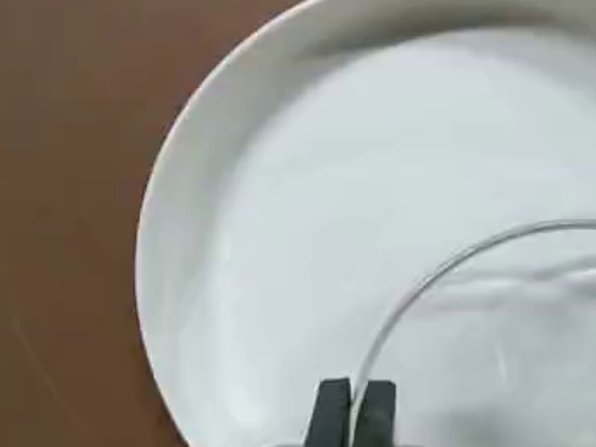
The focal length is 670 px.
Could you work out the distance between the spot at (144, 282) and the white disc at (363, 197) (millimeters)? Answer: 70
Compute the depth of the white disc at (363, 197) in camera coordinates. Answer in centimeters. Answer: 19.4
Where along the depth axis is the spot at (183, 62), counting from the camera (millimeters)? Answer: 203
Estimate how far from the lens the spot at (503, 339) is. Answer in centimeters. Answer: 19.1
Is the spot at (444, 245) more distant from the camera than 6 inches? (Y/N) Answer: Y
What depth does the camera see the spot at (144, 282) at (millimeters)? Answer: 207
